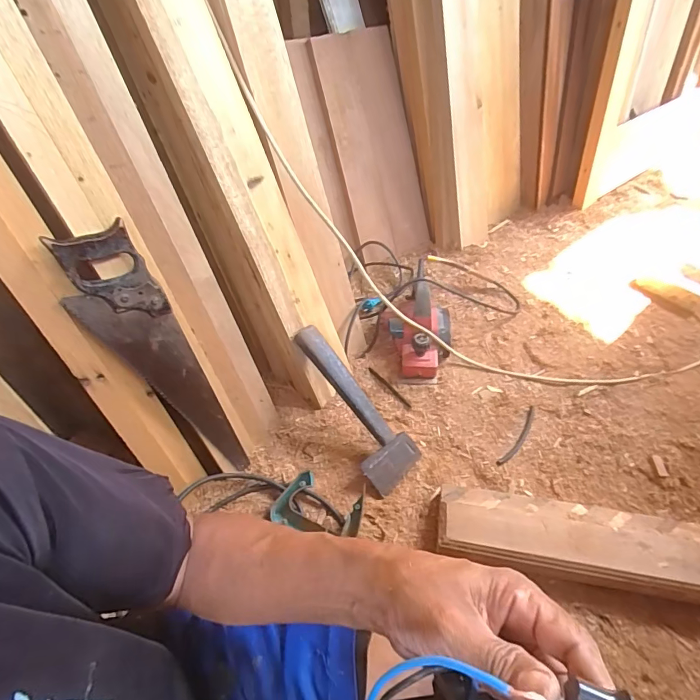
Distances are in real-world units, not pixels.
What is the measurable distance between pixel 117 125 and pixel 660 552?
0.984 meters

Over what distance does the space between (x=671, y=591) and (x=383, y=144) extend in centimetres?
116.9

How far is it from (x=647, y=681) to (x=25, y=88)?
109.3 centimetres

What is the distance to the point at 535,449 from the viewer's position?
863 millimetres

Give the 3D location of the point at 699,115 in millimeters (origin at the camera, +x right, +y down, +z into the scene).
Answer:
(1248, -839, 1550)

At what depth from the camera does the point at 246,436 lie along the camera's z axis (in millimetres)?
815

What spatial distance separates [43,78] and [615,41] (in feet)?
4.668

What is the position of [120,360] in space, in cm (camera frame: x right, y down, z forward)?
(-32.7, 1.5, 61.8)

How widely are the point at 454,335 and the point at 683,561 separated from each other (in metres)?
0.602

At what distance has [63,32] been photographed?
17.85 inches

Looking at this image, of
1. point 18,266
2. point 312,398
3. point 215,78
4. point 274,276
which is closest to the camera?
point 18,266

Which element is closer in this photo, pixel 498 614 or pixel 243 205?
pixel 498 614

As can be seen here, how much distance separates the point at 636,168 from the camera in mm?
1689

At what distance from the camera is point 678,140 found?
5.292 ft

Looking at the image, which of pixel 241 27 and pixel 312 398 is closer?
pixel 241 27

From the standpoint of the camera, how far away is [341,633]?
0.383 metres

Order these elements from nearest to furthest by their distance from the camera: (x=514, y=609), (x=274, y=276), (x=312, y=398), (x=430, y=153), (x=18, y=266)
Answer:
(x=514, y=609) → (x=18, y=266) → (x=274, y=276) → (x=312, y=398) → (x=430, y=153)

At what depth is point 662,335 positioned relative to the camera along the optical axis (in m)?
1.092

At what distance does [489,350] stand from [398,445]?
1.202 feet

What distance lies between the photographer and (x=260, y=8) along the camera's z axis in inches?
25.85

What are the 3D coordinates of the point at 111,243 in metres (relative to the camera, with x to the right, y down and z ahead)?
(-0.294, -0.131, 0.535)

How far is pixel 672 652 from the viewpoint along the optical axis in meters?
0.644

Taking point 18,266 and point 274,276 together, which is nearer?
point 18,266
